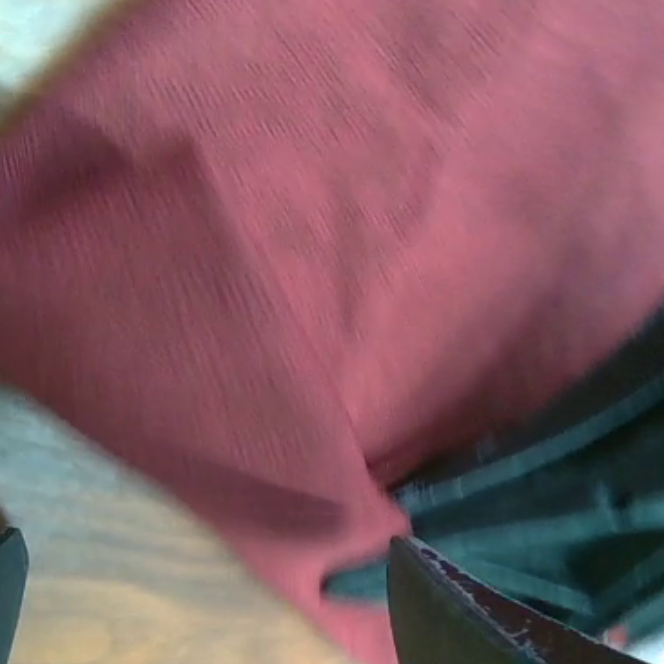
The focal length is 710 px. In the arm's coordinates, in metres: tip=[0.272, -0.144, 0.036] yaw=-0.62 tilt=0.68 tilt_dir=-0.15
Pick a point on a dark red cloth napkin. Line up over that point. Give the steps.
Dark red cloth napkin: pixel (300, 240)
Going straight down, the gripper lands at: (138, 486)
Offset right in the image ≈ 0.043 m
Offset up in the image ≈ 0.053 m
Image right, in the arm's axes = (cos(yaw), sin(yaw)) = (cos(-0.62), sin(-0.62)) = (0.814, -0.581)
Image up, in the arm's axes = (-sin(yaw), cos(yaw)) = (0.581, 0.814)
Move = offset right · image right + offset up · image up = 0.043 · (0.814, -0.581) + 0.053 · (0.581, 0.814) = (0.066, 0.018) m
Goal = tip + move = (0.272, -0.144) + (0.066, 0.018) = (0.338, -0.126) m
Distance to move = √(0.066² + 0.018²) = 0.068 m
Lined up before moving (within 0.02 m)? 0.068 ≥ 0.02, so no
